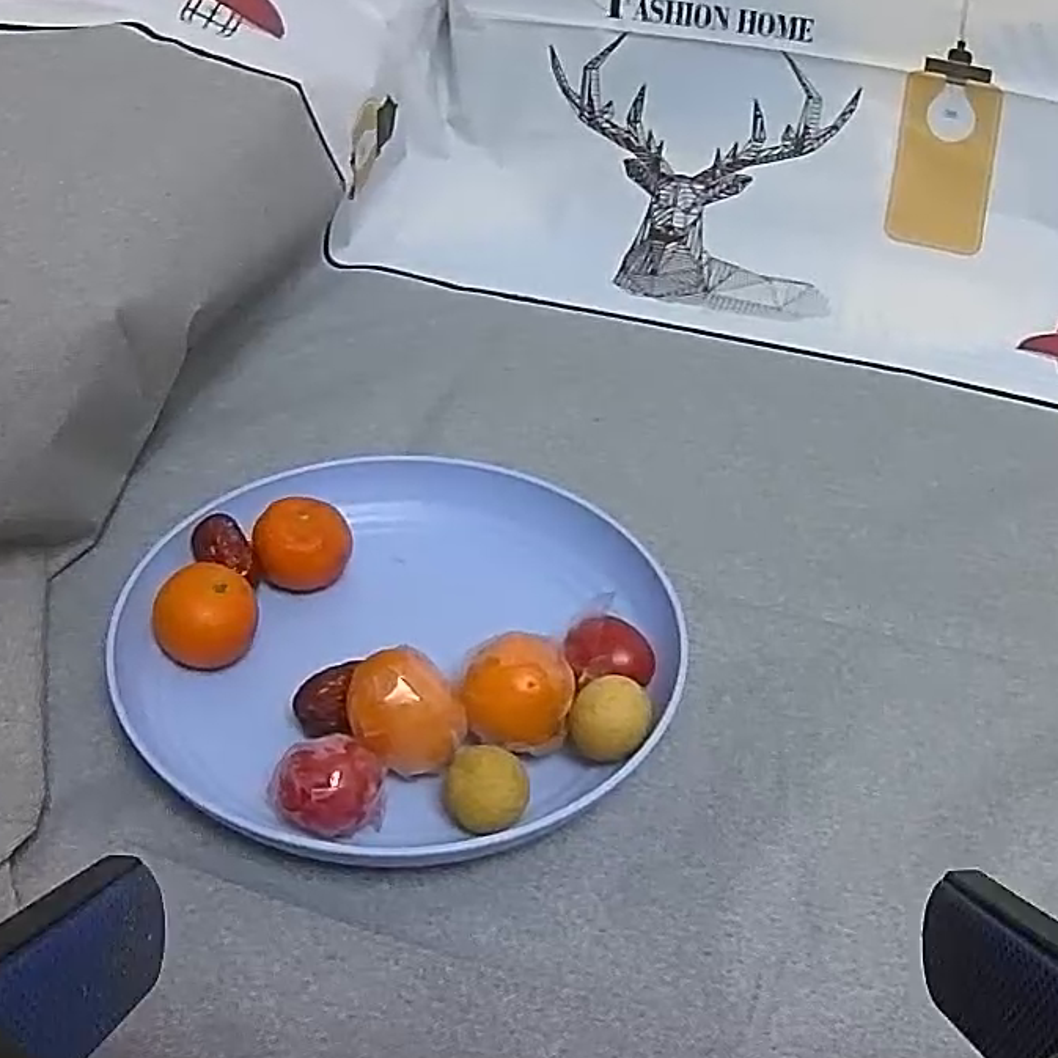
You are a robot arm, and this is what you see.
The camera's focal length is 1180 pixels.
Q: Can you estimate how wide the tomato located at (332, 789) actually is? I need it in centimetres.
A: I'd estimate 3 centimetres.
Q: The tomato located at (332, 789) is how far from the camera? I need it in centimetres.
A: I'd say 33 centimetres.
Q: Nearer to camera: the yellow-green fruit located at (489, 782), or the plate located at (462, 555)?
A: That's the yellow-green fruit.
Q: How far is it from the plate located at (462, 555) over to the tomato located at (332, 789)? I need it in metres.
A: roughly 0.14 metres
